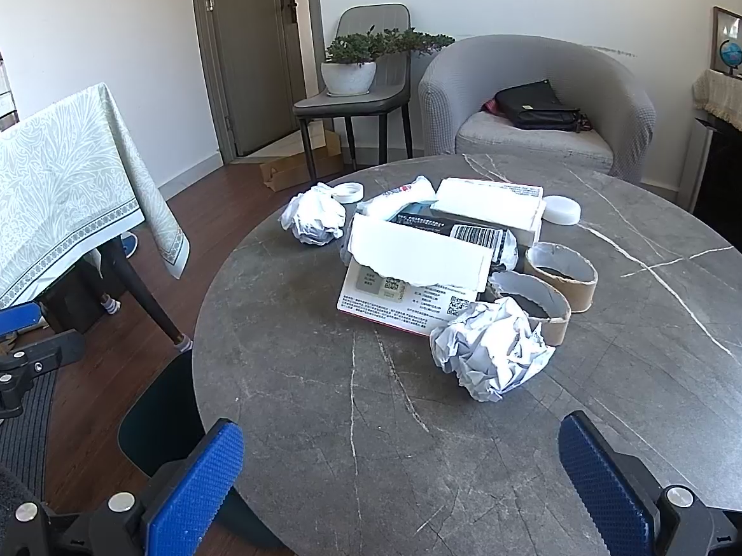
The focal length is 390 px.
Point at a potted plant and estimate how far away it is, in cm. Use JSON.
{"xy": [349, 69], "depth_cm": 128.4}
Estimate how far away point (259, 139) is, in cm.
242.1
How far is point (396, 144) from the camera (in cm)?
179.2
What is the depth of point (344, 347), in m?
0.223
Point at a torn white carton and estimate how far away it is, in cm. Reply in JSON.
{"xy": [409, 278], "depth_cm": 19.8}
